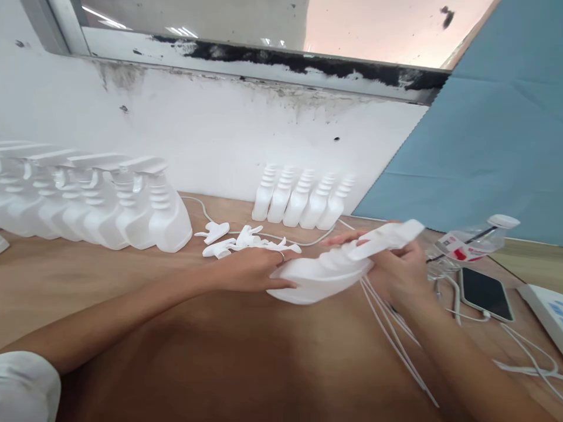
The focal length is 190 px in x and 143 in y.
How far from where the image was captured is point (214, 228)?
45.2 centimetres

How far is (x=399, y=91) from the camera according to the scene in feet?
1.513

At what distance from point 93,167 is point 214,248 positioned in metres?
0.277

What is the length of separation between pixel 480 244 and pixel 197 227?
0.592 metres

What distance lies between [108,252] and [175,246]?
0.483 feet

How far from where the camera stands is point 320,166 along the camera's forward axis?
562mm

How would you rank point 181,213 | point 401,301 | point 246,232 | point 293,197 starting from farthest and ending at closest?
point 293,197, point 246,232, point 181,213, point 401,301

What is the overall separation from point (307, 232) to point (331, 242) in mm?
311

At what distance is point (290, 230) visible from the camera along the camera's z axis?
0.535 m

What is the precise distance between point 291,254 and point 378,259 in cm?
11.8

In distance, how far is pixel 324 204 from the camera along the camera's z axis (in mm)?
520

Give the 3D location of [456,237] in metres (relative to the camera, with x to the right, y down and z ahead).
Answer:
(0.340, 0.068, 0.399)

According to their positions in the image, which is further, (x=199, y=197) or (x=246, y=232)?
(x=199, y=197)

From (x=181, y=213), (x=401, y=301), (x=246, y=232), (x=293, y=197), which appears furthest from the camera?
(x=293, y=197)

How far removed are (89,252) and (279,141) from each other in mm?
575

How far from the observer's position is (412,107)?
44.8cm

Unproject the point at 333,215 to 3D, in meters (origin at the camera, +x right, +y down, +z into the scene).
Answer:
(0.143, 0.016, 0.530)

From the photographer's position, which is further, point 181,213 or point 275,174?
point 275,174

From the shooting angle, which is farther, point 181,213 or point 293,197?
point 293,197

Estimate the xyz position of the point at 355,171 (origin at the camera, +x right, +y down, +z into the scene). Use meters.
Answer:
(0.214, -0.154, 0.570)

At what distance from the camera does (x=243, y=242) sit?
0.434m

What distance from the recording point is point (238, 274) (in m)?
0.244

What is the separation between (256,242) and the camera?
0.418 meters
